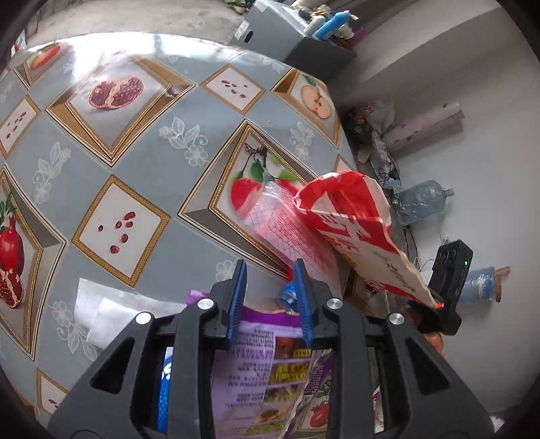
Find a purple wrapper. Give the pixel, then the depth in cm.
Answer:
[257,371], 9.1 cm

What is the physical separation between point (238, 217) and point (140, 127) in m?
0.132

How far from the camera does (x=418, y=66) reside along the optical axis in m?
0.811

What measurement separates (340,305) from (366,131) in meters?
1.355

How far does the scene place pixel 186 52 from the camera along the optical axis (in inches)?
7.77

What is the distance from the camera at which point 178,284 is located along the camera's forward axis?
0.149 m

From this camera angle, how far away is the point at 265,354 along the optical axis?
9.9 centimetres

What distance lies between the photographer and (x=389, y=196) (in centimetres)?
134.8

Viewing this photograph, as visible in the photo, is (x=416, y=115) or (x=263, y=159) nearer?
(x=263, y=159)

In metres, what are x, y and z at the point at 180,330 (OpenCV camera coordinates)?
(-0.033, 0.042, 0.061)

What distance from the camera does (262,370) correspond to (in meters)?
0.093

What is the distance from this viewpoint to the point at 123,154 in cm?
14.4

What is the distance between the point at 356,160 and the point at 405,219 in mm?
635

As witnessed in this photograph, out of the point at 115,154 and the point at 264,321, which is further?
the point at 115,154

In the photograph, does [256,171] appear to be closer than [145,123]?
No

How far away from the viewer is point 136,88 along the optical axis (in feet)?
0.516

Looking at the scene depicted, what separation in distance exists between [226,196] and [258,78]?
188 mm

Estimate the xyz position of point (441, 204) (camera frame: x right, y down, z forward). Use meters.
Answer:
(1.206, -0.076, 1.117)
